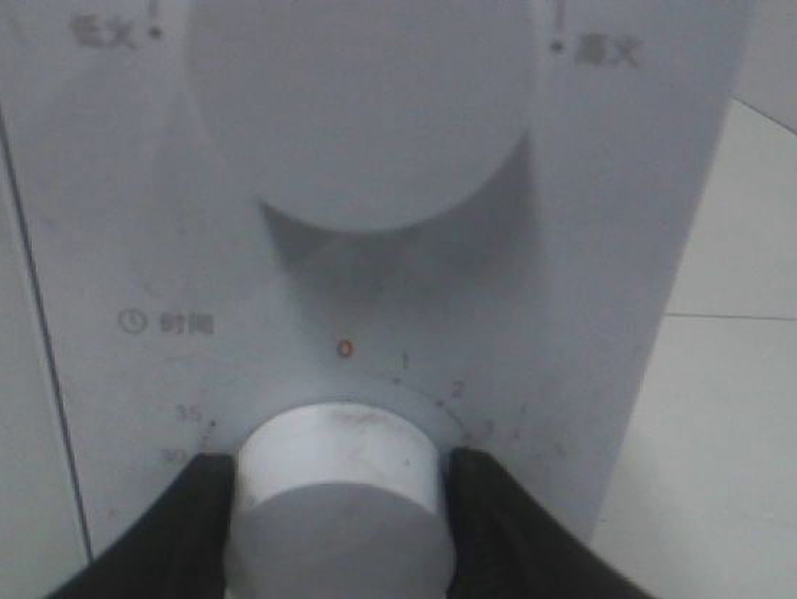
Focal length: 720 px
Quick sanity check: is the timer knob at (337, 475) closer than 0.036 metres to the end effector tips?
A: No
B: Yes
B: Yes
